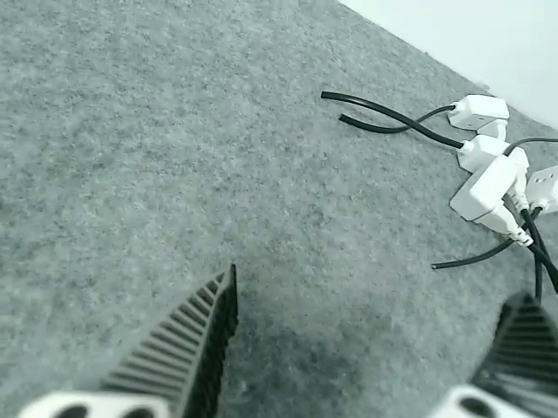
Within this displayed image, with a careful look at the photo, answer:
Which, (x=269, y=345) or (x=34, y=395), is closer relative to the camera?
(x=34, y=395)

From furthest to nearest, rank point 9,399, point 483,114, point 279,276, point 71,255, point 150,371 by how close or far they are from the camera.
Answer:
1. point 483,114
2. point 279,276
3. point 71,255
4. point 9,399
5. point 150,371

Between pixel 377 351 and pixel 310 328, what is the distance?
40mm

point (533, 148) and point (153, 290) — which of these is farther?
point (533, 148)

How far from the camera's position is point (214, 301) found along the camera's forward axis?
0.107 meters

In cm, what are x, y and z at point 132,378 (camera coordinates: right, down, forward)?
(-3.0, 3.5, 8.2)

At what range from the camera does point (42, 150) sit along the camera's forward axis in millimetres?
185

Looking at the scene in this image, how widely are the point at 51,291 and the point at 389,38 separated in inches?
14.78

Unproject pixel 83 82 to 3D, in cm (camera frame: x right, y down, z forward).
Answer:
(-10.5, -6.9, 21.3)

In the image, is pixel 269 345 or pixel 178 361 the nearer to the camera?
pixel 178 361

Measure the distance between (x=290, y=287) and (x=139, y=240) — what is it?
79 mm

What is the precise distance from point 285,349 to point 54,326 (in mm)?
99

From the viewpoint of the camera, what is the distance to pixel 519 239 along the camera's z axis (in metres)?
0.283

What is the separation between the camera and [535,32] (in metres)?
0.378

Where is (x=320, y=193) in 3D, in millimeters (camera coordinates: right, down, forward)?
(27, -10, 248)

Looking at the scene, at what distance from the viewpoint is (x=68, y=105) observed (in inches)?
7.96

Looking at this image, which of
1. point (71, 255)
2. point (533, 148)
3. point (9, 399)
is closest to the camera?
point (9, 399)

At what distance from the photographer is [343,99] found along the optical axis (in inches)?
11.97

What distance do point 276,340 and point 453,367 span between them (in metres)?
0.111

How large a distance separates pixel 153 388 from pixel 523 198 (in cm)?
32.0

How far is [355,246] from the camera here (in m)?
0.239

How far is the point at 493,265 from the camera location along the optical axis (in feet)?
0.936

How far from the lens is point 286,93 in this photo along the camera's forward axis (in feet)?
0.933
